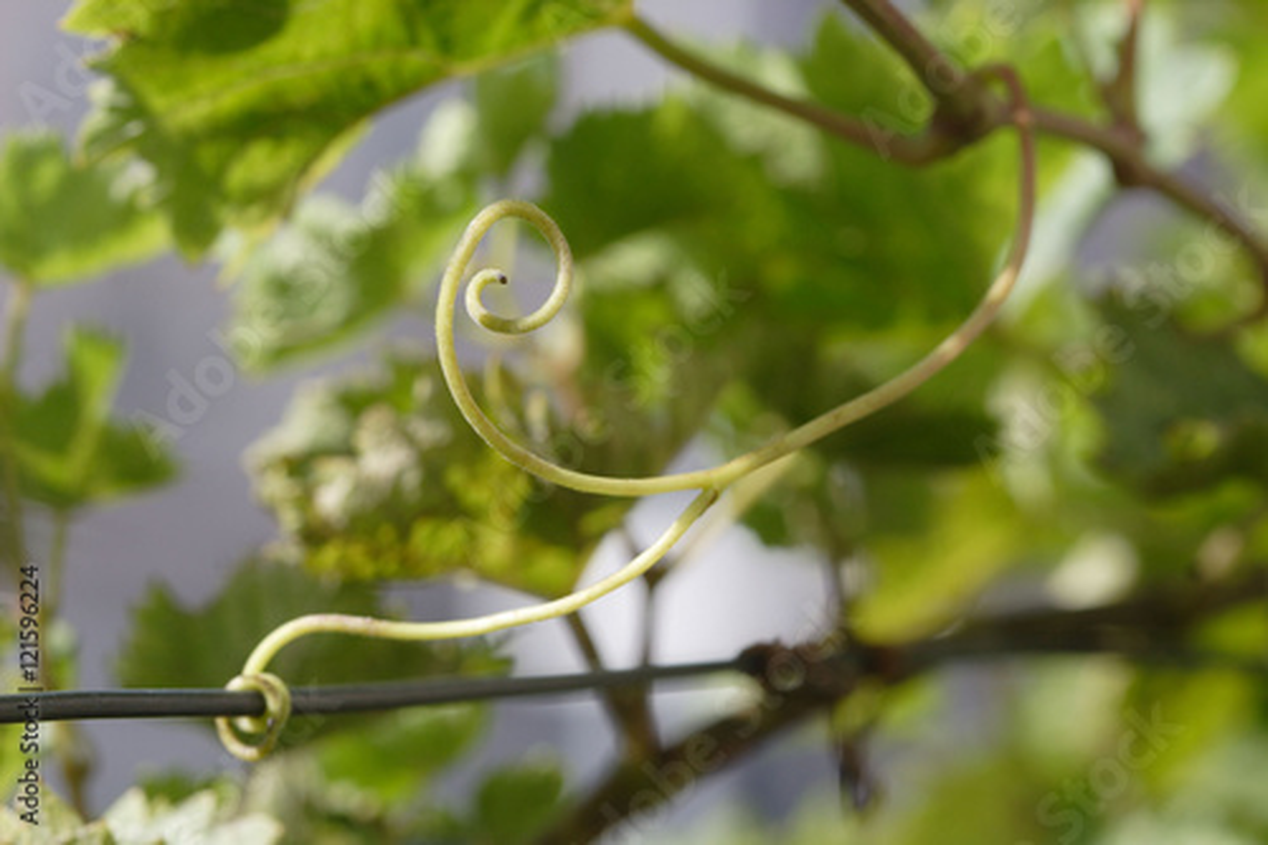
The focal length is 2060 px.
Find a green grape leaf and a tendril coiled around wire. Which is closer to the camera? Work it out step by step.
Green grape leaf: pixel (417, 488), depth ≈ 27.1 cm
Tendril coiled around wire: pixel (604, 485), depth ≈ 21.9 cm
Depths: 21.9 < 27.1
Answer: tendril coiled around wire
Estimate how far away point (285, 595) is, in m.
0.276
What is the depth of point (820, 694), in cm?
29.1
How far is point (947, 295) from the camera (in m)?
0.347
